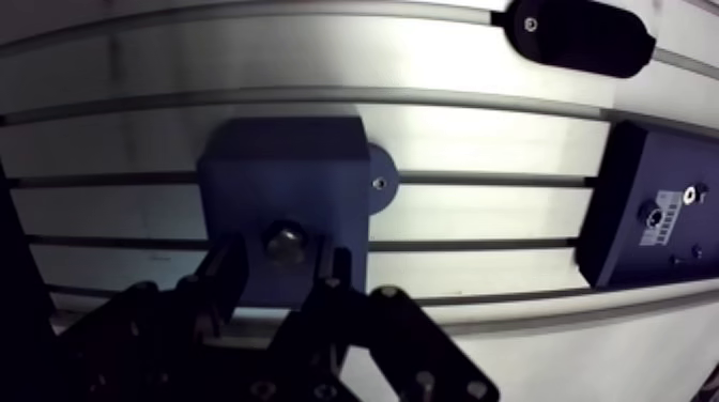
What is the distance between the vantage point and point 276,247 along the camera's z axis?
0.563ft

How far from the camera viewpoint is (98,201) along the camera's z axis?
0.245m

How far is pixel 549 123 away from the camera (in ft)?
0.767

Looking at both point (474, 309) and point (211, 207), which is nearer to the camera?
point (211, 207)

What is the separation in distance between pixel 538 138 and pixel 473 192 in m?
0.056

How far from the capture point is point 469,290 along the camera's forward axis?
0.961 feet

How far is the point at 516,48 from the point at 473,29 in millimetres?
28

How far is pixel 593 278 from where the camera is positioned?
264 millimetres

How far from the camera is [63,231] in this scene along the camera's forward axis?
25.4 cm

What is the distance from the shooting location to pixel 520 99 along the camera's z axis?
0.767ft

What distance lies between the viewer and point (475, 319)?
0.310m

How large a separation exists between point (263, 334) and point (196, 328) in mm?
202

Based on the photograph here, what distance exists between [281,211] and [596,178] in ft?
0.733

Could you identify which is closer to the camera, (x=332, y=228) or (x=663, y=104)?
(x=332, y=228)

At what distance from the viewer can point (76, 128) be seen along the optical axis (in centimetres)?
21.9

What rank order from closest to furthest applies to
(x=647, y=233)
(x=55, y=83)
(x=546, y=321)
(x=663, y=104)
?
(x=55, y=83) → (x=663, y=104) → (x=647, y=233) → (x=546, y=321)

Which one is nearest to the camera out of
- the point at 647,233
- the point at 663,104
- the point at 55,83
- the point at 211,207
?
the point at 211,207

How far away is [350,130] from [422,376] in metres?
0.138

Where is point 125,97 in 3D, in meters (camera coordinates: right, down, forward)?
(-0.139, -0.069, 0.214)

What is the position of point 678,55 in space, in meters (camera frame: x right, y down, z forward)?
(0.232, -0.113, 0.210)

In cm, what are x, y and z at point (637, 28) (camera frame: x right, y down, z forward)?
(16.3, -10.6, 17.8)

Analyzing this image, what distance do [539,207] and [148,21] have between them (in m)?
0.277

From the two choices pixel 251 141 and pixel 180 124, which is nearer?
pixel 251 141
